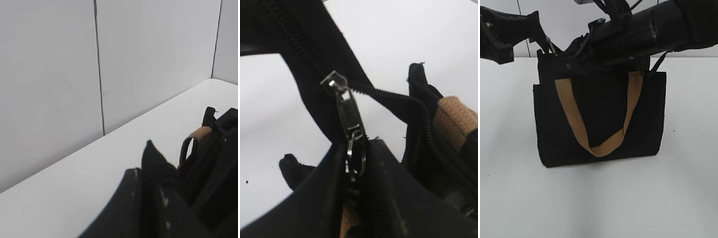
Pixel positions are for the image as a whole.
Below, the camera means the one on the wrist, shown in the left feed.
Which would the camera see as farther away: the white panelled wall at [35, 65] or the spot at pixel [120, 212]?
white panelled wall at [35, 65]
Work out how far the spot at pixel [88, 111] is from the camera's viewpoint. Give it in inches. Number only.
23
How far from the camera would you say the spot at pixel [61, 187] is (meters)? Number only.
0.50
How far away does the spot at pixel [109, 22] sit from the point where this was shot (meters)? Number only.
0.53
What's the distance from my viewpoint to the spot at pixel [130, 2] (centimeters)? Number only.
55
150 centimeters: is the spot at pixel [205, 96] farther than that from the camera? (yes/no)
no
